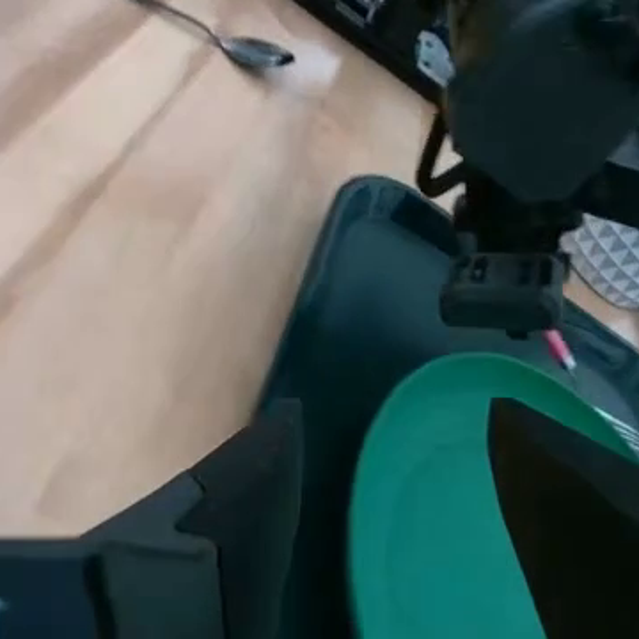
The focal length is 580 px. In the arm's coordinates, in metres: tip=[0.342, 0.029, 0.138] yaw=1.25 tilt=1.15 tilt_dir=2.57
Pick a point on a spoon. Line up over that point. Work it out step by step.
Spoon: at (254, 54)
Going straight down, the gripper lands at: (168, 610)
Error right in the picture: about -0.020 m (measured parallel to the ground, though from here the point appears right of the landing spot)
Error up in the picture: about 0.382 m
Picture right, in the arm's axes = (cos(yaw), sin(yaw)) = (cos(1.25), sin(1.25)) = (0.315, 0.949)
Picture up, in the arm's axes = (-sin(yaw), cos(yaw)) = (-0.949, 0.315)
Move = error right * picture right + error up * picture up = -0.020 * (0.315, 0.949) + 0.382 * (-0.949, 0.315) = (-0.369, 0.101) m
New position = tip + move = (0.342, 0.029) + (-0.369, 0.101) = (-0.027, 0.130) m
Length of the move = sqrt((-0.369)^2 + 0.101^2) = 0.383 m
Lined up before the move (within 0.02 m)? 0.383 >= 0.02, so no
